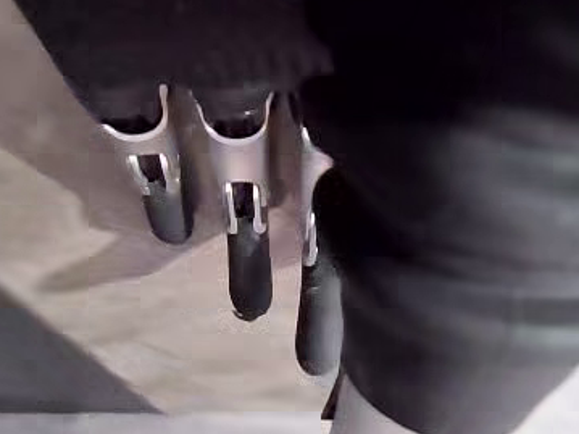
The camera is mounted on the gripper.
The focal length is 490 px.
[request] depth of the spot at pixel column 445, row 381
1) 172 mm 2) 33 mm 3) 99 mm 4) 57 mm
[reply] 4) 57 mm
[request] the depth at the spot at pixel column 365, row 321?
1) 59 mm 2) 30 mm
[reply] 1) 59 mm
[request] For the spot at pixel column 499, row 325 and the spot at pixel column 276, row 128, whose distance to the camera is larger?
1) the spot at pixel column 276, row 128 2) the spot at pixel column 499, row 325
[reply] 1) the spot at pixel column 276, row 128
